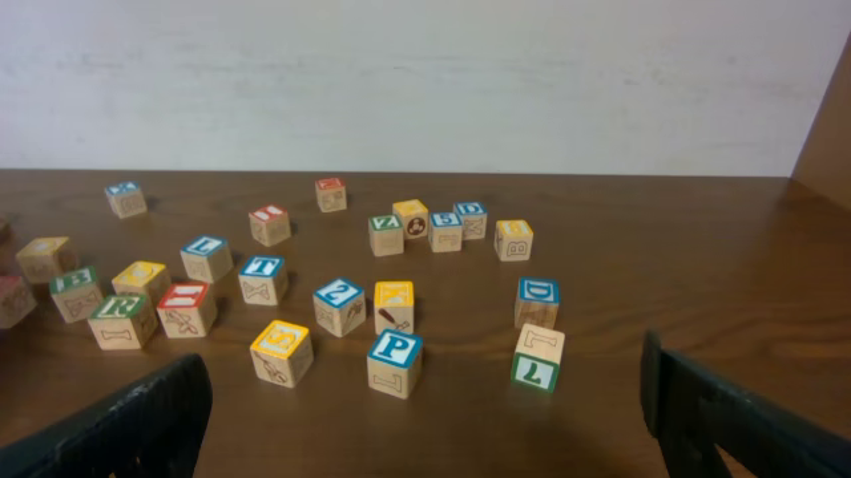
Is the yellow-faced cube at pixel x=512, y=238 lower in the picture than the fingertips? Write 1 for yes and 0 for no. 0.
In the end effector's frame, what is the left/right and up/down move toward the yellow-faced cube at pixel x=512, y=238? Aligning the claw with the yellow-faced cube at pixel x=512, y=238 in gripper coordinates takes 8.7 cm to the right and 10.6 cm down.
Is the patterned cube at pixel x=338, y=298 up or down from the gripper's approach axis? To aim directly at the patterned cube at pixel x=338, y=298, the end effector must shift, in its own frame, down.
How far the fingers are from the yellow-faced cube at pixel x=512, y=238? The distance separating the yellow-faced cube at pixel x=512, y=238 from the fingertips is 34.4 cm.
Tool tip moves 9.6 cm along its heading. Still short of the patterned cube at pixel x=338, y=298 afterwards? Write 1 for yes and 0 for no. 1
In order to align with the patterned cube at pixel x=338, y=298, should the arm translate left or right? Relative to my fingers, the patterned cube at pixel x=338, y=298 is on my left.
